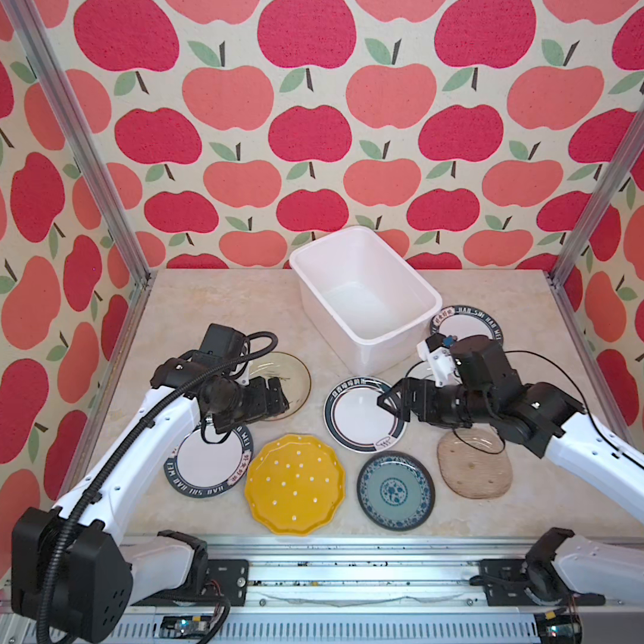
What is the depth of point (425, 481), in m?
0.86
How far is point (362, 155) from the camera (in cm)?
101.4
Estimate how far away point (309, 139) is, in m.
0.98
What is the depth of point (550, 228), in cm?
116.2
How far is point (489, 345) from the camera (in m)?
0.58
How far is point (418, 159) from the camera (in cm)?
102.0
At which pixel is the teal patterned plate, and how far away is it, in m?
(396, 490), 0.856 m
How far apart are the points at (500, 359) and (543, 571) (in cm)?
34.9
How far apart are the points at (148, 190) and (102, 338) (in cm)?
38.0
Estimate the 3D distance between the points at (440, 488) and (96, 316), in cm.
87.0
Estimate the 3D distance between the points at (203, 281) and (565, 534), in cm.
100.1
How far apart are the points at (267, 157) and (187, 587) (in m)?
0.86
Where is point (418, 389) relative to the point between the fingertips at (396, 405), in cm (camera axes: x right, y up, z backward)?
2.2, 4.2, 8.3
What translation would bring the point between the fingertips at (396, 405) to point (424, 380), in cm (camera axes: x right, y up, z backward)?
2.9, 5.8, 9.4
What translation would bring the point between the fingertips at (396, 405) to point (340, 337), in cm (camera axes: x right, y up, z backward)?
-9.3, 11.2, -13.2
